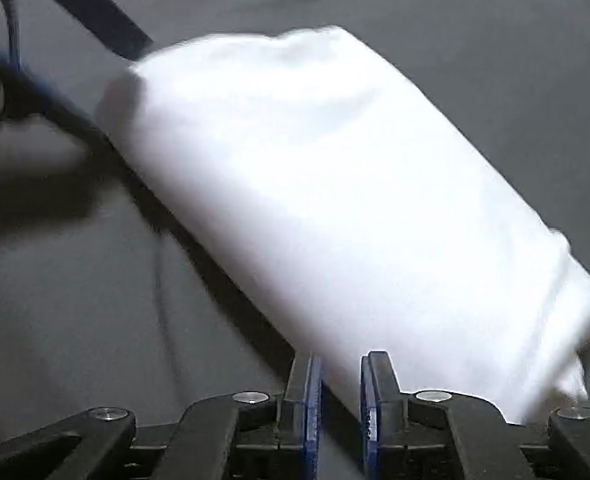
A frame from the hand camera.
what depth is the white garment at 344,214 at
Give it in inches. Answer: Roughly 8.6 inches.
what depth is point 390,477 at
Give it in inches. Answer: Roughly 3.8 inches.
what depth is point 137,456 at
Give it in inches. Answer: Roughly 3.5 inches.
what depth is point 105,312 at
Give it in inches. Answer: Roughly 8.0 inches.
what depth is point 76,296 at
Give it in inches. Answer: Roughly 8.0 inches.
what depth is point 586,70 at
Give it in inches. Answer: Roughly 18.3 inches.
